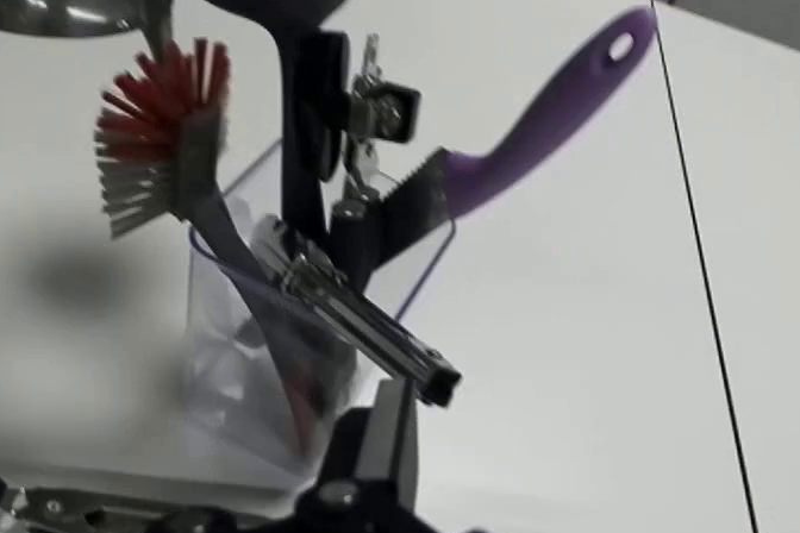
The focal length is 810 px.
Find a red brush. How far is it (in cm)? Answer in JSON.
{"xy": [157, 136], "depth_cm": 32.0}
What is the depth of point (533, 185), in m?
0.736
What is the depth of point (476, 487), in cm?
53.1
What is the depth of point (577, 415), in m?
0.594
